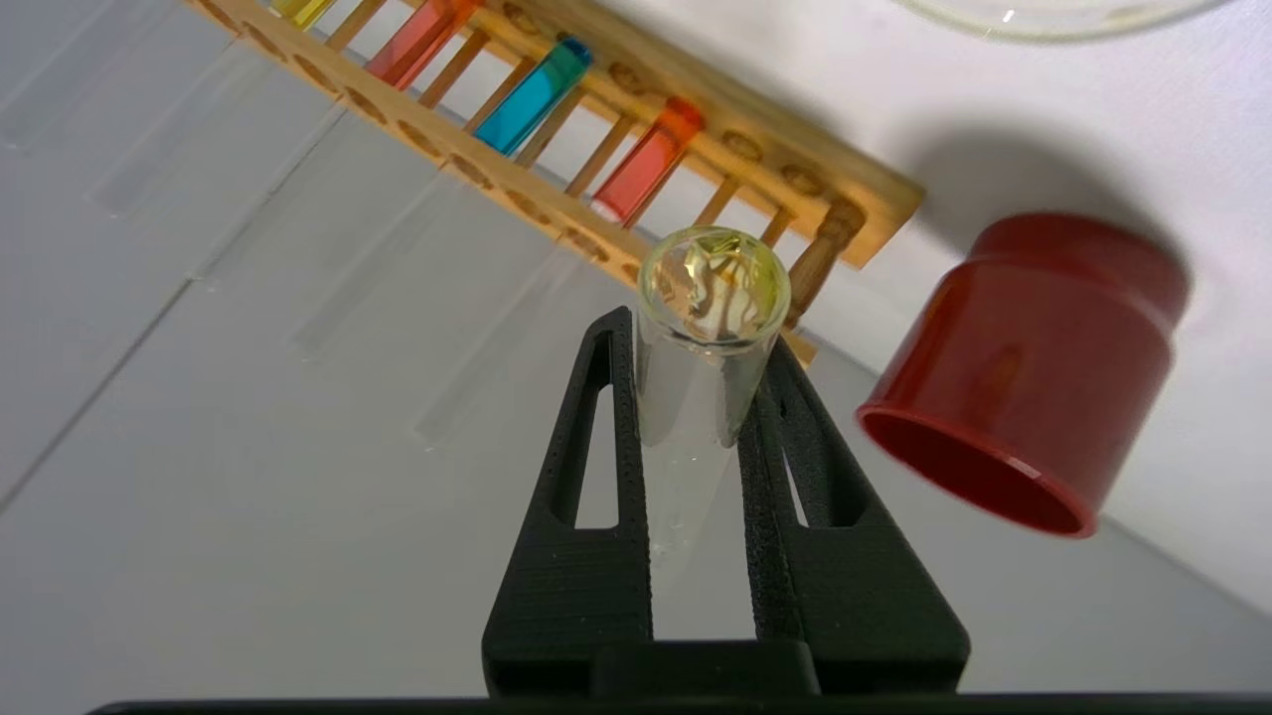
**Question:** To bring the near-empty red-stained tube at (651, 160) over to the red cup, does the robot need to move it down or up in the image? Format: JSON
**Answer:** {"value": "down"}

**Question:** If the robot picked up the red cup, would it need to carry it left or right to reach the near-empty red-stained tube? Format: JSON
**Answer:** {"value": "left"}

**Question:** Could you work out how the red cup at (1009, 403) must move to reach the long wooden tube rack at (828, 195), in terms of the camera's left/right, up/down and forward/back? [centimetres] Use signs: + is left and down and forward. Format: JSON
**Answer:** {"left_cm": 3.3, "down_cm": -8.0, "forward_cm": 7.1}

